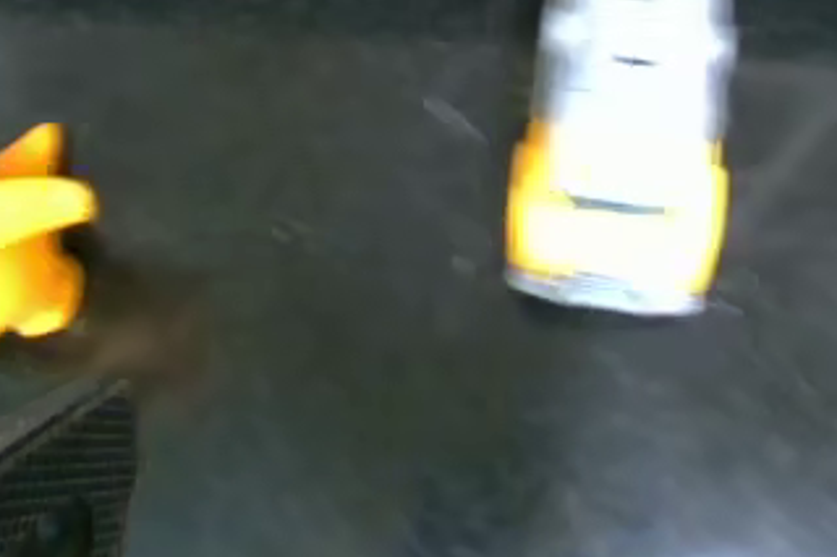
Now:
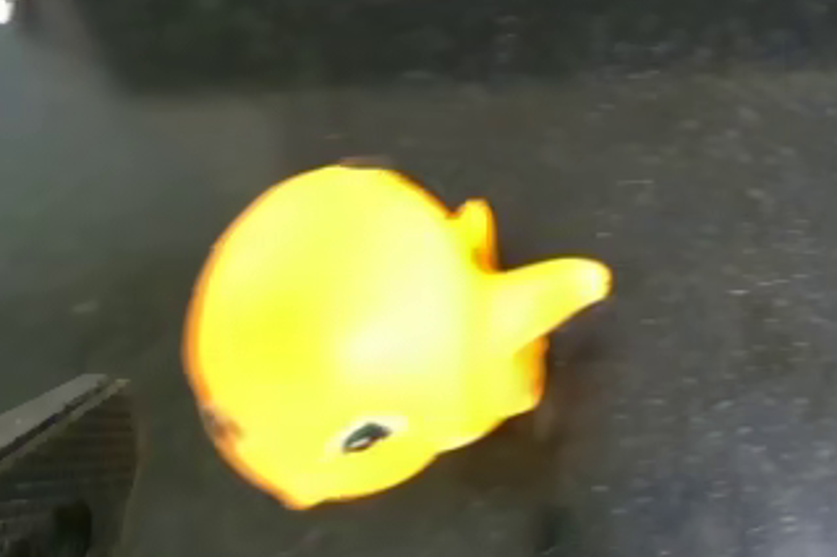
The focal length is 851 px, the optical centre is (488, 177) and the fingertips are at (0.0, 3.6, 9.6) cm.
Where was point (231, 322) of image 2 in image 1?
out of view
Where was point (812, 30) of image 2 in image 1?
out of view
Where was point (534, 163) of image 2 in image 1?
[119, 94]
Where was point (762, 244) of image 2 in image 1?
[312, 191]
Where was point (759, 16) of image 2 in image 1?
out of view
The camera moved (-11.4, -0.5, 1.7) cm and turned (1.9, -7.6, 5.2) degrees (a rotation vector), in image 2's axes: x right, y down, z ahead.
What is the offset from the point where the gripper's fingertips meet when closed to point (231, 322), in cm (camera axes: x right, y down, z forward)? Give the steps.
In image 1: out of view, so can't triangulate
Depth ~ 18.3 cm
Right of the camera = (x - centre x) * depth / focal length = (231 - 488) * 18.3 / 851 = -5.5 cm
Down from the camera = (y - centre y) * depth / focal length = (322 - 177) * 18.3 / 851 = 3.1 cm
Offset = (right, down, depth) - fingertips = (-5.5, 3.1, 18.3) - (0.0, 3.6, 9.6) = (-5.5, -0.5, 8.7) cm
Would closing now pinch that exact spot? no
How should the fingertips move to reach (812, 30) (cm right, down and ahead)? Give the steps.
In image 1: out of view, so can't triangulate
Depth ~ 31.3 cm
Right of the camera = (x - centre x) * depth / focal length = (812 - 488) * 31.3 / 851 = 11.9 cm
Down from the camera = (y - centre y) * depth / focal length = (30 - 177) * 31.3 / 851 = -5.4 cm
Offset = (right, down, depth) - fingertips = (11.9, -5.4, 31.3) - (0.0, 3.6, 9.6) = (11.9, -9.0, 21.7) cm
Would closing now pinch that exact spot? no
